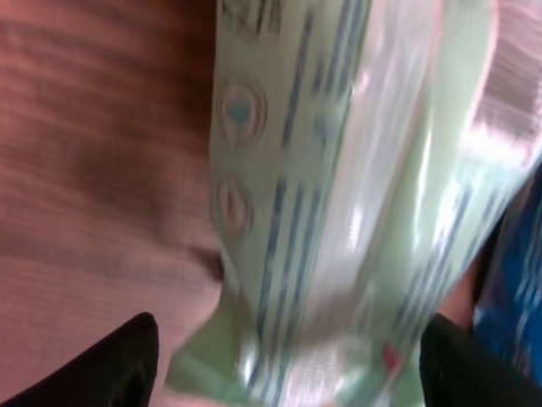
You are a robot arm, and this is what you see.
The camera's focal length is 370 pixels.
- Pixel <115, 378> vs pixel <192, 268>: is the first one nearer the camera?
- yep
- Of pixel <361, 174> and pixel <1, 53>, which lies nearer to the camera?
- I'd say pixel <361, 174>.
- What's the depth to pixel <92, 190>? Roughly is fine.
- Maybe 11 centimetres.
- Depth to pixel <233, 254>, please. Roughly is fine.
- That's 7 centimetres.
